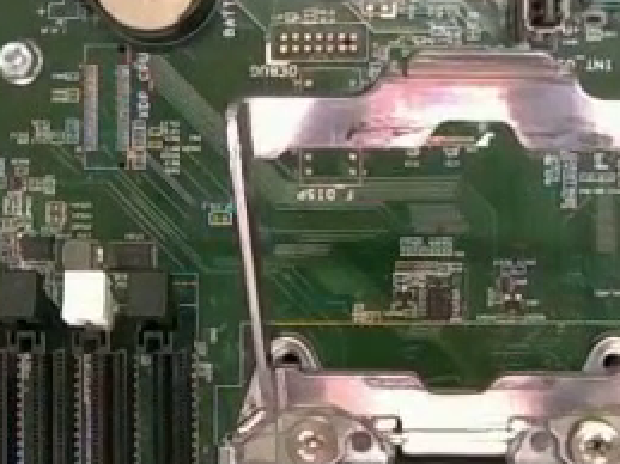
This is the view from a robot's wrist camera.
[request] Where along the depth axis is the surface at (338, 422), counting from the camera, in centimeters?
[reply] 15.8 cm, roughly.
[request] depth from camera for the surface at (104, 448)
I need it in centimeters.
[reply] Somewhere near 16.5 cm.
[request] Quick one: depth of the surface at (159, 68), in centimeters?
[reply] Roughly 16.6 cm from the viewpoint.
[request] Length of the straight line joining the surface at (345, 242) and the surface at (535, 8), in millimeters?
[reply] ~50 mm
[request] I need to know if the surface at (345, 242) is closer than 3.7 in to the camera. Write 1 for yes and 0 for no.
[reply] 0
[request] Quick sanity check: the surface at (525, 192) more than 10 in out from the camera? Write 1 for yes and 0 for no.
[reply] 0
